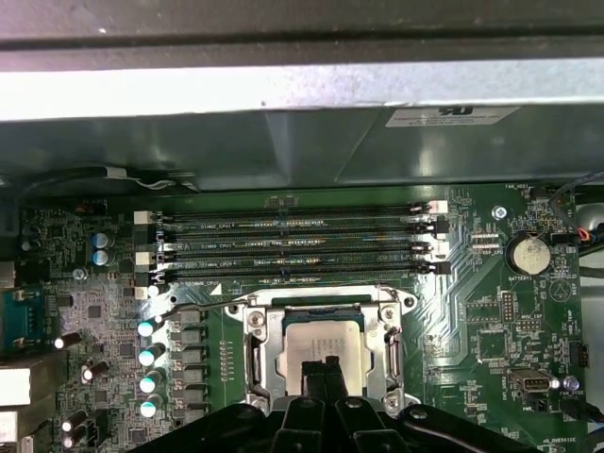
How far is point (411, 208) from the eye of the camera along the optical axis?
0.656 feet

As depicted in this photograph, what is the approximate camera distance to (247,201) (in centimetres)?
20.1

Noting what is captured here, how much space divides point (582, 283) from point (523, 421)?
0.09m

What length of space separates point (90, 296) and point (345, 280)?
0.14 m

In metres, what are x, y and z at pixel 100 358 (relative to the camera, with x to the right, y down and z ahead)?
(-0.107, 0.068, 0.199)

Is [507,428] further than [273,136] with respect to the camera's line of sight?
Yes

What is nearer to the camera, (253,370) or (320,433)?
(320,433)

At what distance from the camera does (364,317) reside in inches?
7.66

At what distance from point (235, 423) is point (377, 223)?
129 mm

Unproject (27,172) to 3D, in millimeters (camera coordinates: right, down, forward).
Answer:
(-103, -22, 141)

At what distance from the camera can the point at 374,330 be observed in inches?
7.65

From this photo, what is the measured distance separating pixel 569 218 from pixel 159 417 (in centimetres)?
24.4

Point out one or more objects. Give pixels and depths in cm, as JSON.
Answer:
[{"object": "chip", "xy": [319, 341], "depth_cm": 19.2}, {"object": "coin battery", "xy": [528, 253], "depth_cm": 19.8}, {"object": "cover", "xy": [257, 354], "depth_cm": 19.5}, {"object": "green board", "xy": [473, 311], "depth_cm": 20.3}, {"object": "socket", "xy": [321, 311], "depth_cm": 19.6}]

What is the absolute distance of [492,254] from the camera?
0.20m

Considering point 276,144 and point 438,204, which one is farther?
point 438,204

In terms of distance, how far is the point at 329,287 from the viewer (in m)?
0.20

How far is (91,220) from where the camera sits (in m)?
0.20

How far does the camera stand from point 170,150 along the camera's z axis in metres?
0.13
